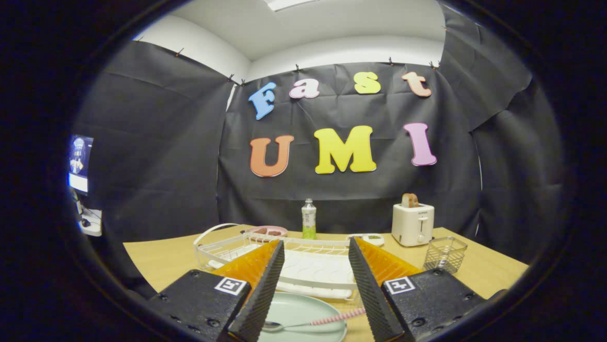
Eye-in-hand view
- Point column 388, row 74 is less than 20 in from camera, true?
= no
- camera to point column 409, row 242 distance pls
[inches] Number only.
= 17.1
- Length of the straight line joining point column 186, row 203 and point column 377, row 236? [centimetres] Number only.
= 103.1
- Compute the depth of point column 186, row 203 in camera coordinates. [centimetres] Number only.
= 78.7
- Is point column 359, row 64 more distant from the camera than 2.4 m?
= no
